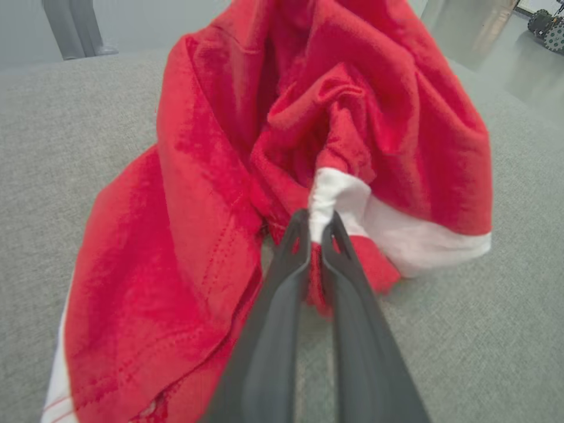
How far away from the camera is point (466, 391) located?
0.12 meters

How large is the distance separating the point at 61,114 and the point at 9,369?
0.13 meters

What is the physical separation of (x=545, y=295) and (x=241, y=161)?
0.20 meters

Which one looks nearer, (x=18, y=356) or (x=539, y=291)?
(x=18, y=356)

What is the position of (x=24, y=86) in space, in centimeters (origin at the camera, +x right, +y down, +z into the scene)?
(-15.7, -7.6, 17.8)

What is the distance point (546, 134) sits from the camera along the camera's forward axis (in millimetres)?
274

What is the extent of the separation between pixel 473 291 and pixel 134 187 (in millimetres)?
178

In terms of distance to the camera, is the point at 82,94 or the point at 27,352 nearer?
the point at 27,352

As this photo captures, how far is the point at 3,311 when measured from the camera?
10.6 centimetres

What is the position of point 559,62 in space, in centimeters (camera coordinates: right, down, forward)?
(201.5, -108.5, 180.5)

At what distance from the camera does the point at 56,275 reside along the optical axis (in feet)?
0.38

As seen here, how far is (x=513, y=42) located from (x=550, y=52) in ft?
0.98

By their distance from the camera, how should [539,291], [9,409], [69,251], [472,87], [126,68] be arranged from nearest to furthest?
[9,409] < [69,251] < [539,291] < [126,68] < [472,87]

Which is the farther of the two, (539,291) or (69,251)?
(539,291)

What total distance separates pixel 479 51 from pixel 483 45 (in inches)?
7.78

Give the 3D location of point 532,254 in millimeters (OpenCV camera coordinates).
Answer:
(165, 29, 173)

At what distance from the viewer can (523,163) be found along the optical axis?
0.23m

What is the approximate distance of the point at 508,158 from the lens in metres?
0.23

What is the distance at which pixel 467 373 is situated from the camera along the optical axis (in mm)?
124

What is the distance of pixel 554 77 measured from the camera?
1600 millimetres

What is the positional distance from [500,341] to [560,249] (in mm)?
107

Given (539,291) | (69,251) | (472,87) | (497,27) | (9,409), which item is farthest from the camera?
(497,27)

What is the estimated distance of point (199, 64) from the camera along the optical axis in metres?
0.13
